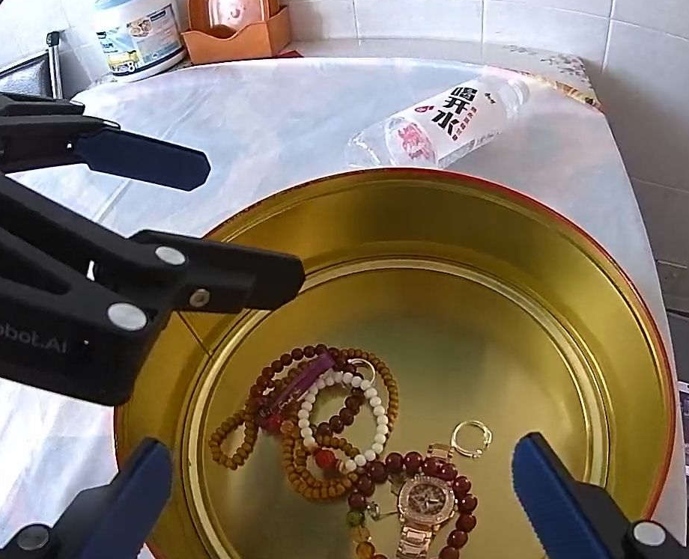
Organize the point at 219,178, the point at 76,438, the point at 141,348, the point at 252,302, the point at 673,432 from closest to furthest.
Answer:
the point at 141,348, the point at 252,302, the point at 673,432, the point at 76,438, the point at 219,178

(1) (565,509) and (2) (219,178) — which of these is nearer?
(1) (565,509)

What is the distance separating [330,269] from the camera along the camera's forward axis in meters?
0.330

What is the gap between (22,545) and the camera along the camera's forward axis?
6.0 centimetres

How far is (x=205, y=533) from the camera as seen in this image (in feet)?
0.724

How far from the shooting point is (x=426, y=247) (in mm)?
319

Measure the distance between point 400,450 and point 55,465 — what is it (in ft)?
0.784

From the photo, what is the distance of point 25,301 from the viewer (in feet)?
0.212

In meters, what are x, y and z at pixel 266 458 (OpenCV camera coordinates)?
(-0.045, 0.104, 0.250)

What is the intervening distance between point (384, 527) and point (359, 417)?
6.8 cm

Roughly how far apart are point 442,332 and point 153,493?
0.224m

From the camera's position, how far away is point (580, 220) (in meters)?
0.349

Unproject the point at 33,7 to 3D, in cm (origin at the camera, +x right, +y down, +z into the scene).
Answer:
(-66.1, -60.3, 68.5)

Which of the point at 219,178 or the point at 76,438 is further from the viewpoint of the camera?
the point at 219,178

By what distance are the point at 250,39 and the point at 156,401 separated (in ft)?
1.904

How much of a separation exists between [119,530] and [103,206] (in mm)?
450

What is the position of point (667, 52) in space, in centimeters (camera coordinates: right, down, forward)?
(49.9, -36.8, 51.9)

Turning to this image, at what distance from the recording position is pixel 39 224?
0.080m

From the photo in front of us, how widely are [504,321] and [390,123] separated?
7.45 inches

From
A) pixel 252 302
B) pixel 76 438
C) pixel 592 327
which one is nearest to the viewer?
pixel 252 302

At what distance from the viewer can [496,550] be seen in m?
0.198

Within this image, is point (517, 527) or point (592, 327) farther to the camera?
point (592, 327)

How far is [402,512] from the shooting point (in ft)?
0.676
